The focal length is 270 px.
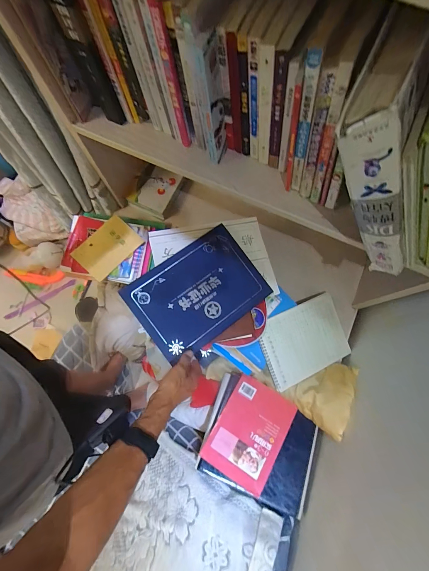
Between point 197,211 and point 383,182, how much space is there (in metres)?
0.657

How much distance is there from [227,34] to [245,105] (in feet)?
0.330

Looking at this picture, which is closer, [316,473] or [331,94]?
[331,94]

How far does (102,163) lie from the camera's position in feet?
2.788

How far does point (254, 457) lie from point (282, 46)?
0.820 metres

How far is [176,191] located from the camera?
35.94 inches

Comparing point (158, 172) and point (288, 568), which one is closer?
point (288, 568)

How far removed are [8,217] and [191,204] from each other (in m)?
1.420

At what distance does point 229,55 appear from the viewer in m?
0.390

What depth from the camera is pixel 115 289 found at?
1.152 metres

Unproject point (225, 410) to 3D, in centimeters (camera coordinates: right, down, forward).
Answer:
(3.2, 34.7, 75.0)

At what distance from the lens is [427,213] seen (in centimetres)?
39.7

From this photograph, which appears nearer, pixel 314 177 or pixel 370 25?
pixel 370 25

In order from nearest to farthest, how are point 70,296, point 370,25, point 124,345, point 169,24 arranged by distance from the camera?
point 370,25, point 169,24, point 124,345, point 70,296

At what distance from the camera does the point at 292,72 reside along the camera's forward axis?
1.199 ft

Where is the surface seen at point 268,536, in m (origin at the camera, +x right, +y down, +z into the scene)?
(0.123, 0.573, 0.616)

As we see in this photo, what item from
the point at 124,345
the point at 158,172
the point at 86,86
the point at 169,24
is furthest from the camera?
the point at 124,345

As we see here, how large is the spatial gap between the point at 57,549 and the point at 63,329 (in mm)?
1670

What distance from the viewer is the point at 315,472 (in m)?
0.699

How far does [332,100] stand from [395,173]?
131 mm

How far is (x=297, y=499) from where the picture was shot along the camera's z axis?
650 mm

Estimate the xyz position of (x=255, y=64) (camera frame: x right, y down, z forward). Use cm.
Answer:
(5.8, -31.3, 38.2)

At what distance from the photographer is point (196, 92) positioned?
44.3 cm
